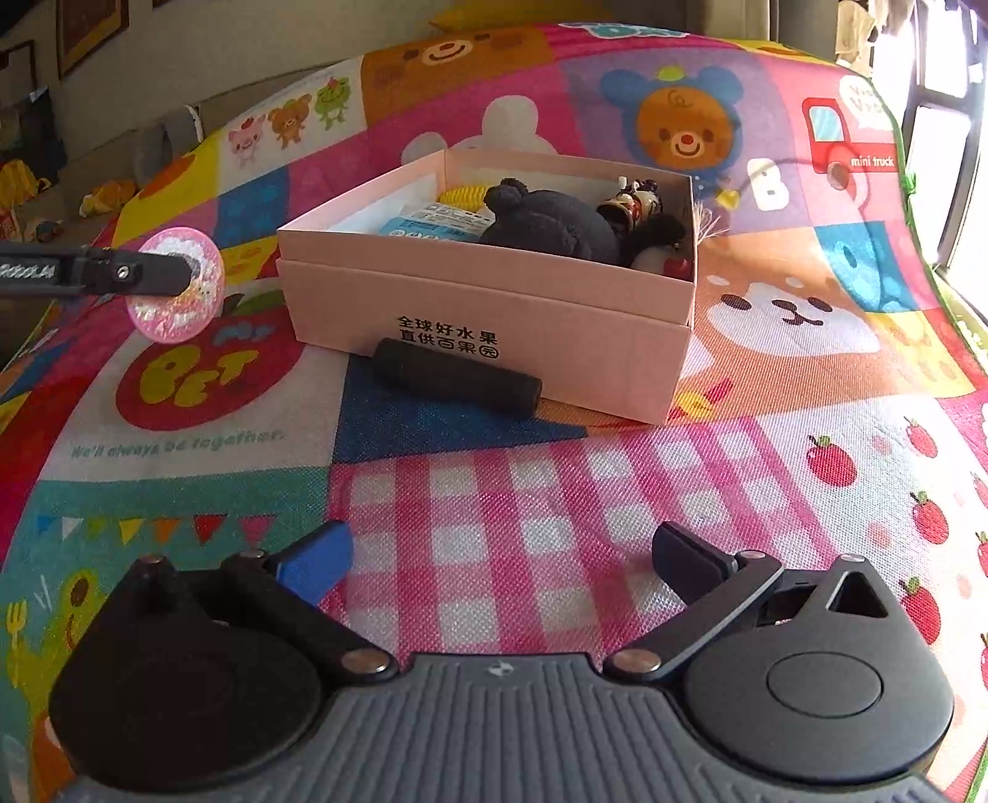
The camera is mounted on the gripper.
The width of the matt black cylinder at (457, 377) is 2.1cm.
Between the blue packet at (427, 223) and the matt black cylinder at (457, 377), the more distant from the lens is the blue packet.
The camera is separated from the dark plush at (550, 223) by 19.9cm.
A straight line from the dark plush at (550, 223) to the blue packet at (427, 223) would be 8.3cm long.
